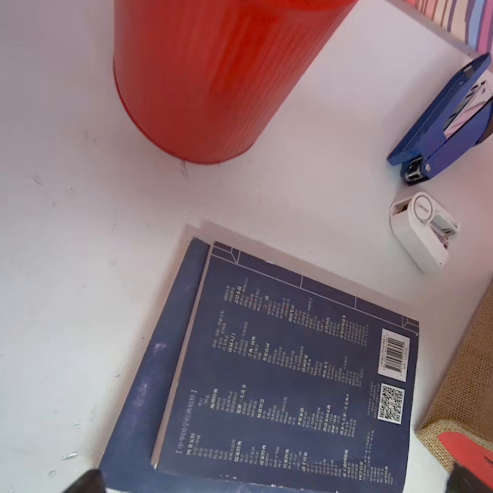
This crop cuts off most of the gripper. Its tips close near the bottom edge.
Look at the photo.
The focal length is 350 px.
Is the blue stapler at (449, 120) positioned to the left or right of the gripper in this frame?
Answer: right
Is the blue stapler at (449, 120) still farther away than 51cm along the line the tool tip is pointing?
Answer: no
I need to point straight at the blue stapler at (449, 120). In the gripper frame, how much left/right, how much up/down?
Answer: right by 16.4cm, then up by 7.8cm
